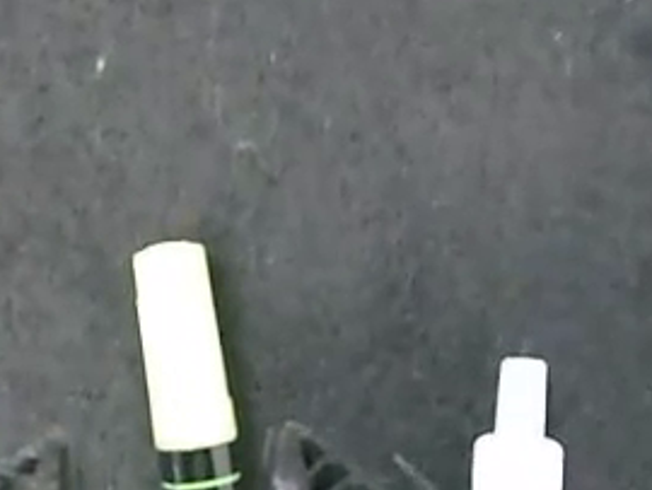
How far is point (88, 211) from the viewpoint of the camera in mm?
141

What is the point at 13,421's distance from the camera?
139 millimetres

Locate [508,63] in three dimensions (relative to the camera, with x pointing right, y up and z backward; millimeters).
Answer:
(23, 23, -148)

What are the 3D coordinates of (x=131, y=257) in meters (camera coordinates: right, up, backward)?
(-0.025, -0.001, -0.141)

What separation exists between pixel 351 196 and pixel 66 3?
0.045 metres

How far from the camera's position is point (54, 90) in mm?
141

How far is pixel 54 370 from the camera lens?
14.0 cm

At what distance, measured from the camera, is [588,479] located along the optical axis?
0.147 metres

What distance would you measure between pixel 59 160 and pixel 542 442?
0.071 m

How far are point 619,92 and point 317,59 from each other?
0.127 feet

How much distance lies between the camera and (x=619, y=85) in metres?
0.149

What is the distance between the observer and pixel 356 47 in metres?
0.146

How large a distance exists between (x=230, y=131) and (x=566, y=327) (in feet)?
0.165

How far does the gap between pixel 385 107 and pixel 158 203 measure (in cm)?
3.2

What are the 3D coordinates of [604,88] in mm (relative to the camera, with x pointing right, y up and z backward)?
(35, 20, -149)

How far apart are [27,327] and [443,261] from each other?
55 mm

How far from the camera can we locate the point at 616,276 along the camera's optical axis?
0.148 m

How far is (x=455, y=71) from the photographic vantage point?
147mm
